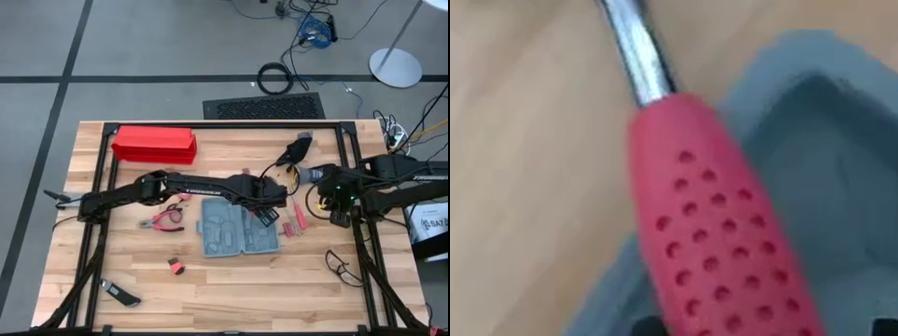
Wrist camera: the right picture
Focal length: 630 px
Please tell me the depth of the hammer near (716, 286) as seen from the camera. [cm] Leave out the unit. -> 9.6
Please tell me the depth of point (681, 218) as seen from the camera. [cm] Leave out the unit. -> 10.2
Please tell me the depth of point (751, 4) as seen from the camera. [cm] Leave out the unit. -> 15.0
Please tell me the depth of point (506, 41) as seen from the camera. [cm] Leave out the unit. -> 15.5
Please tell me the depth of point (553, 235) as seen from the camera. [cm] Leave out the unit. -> 14.8
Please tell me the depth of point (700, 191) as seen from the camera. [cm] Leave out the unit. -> 10.4
